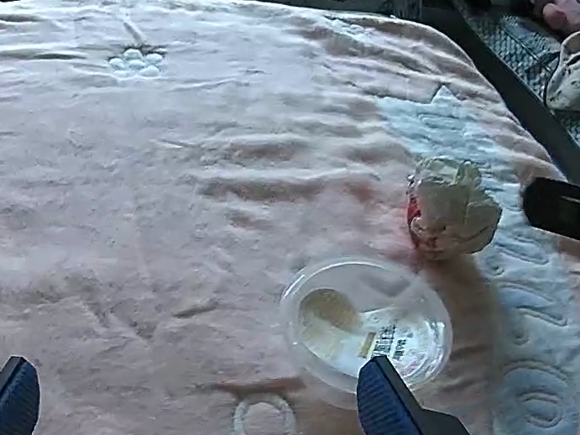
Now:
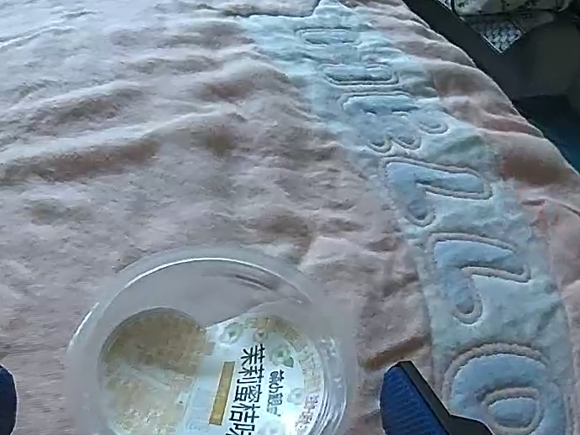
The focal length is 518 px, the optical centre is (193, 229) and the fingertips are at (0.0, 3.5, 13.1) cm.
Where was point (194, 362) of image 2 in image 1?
[351, 327]
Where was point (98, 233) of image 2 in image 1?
[278, 240]
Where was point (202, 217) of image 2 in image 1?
[351, 242]
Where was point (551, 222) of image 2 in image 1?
out of view
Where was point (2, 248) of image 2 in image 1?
[210, 238]
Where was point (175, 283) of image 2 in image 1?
[340, 278]
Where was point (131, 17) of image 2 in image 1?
[293, 82]
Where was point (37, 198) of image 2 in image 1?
[235, 208]
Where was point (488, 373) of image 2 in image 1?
[526, 380]
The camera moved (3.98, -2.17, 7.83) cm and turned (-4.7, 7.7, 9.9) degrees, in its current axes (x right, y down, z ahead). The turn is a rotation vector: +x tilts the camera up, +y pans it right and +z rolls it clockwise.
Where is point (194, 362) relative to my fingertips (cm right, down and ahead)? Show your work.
In image 1: (351, 327)
Lens distortion: small
Without the rotation = (351, 327) rotated by (4.7, -7.7, -9.9) degrees = (287, 260)
Parallax in y = 260 − 362 = -102 px
Pixels from centre = 260 − 229 = 31 px
Depth = (focal length × move down − pixels from centre × move ahead) ÷ parallax = (518 × (-2.17) − 31 × 7.83) ÷ (-102) = (-1124.06 − 242.73) ÷ (-102) = -1366.79 ÷ (-102) = 13.4 cm
Right of the camera = (x − centre x) × depth ÷ focal length = (194 − 193) × 13.4 ÷ 518 = 0.0 cm
Down from the camera = (y − centre y) × depth ÷ focal length = (362 − 229) × 13.4 ÷ 518 = 3.4 cm
Offset = (right, down, depth) − fingertips = (0.0, 3.4, 13.4) − (0.0, 3.5, 13.1) = (0.0, -0.1, 0.3) cm
Between the fingers? yes
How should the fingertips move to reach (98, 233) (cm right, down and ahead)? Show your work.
In image 1: (278, 240)
Lens distortion: small
Without the rotation = (278, 240) rotated by (4.7, -7.7, -9.9) degrees = (205, 189)
Parallax in x = 205 − 98 = 107 px
Pixels from centre = 205 − 193 = 12 px
Depth = (focal length × move right − pixels from centre × move ahead) ÷ parallax = (518 × 3.98 − 12 × 7.83) ÷ 107 = (2061.64 − 93.96) ÷ 107 = 1967.68 ÷ 107 = 18.4 cm
Right of the camera = (x − centre x) × depth ÷ focal length = (98 − 193) × 18.4 ÷ 518 = -3.4 cm
Down from the camera = (y − centre y) × depth ÷ focal length = (233 − 229) × 18.4 ÷ 518 = 0.1 cm
Offset = (right, down, depth) − fingertips = (-3.4, 0.1, 18.4) − (0.0, 3.5, 13.1) = (-3.4, -3.4, 5.3) cm
Between the fingers? no
